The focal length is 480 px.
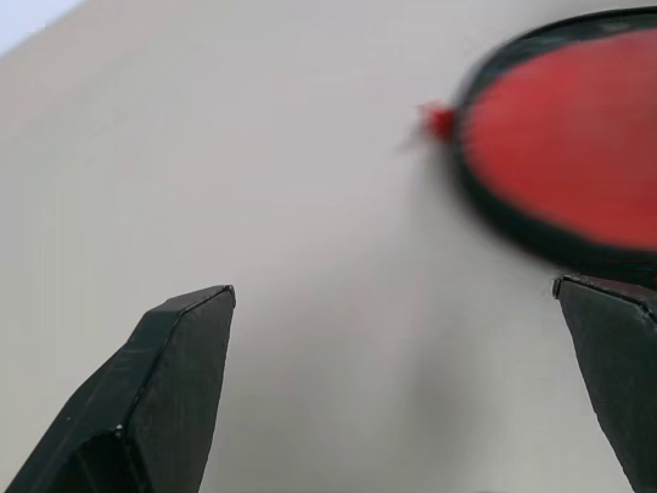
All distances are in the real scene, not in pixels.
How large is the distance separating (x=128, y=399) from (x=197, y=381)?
18 mm

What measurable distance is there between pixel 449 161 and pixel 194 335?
0.558ft

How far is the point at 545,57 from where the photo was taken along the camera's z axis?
0.740 ft

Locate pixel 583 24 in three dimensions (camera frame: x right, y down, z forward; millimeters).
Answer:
(128, -111, 233)

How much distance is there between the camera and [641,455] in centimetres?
7.1

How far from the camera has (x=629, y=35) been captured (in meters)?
0.220

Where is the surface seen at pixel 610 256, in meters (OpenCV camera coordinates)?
(0.094, 0.003, 0.156)

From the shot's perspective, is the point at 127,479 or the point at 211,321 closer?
the point at 127,479

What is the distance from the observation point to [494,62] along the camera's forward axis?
0.234 m

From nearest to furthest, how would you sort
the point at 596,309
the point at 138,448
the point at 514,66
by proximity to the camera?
the point at 138,448
the point at 596,309
the point at 514,66

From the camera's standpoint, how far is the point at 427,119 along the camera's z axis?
23.9 centimetres

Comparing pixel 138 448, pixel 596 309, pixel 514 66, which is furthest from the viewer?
pixel 514 66

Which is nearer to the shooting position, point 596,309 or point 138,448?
point 138,448

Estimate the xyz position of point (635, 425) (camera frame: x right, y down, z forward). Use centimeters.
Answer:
(4.8, 2.8, 7.3)

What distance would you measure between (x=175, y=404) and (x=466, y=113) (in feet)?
0.621

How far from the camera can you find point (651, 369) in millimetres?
70

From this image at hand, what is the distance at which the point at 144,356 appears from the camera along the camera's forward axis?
68mm

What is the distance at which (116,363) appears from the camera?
68mm

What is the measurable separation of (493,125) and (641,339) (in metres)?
0.153

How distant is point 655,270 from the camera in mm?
150

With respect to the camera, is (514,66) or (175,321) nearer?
(175,321)

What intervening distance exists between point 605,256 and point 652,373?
9.9 centimetres
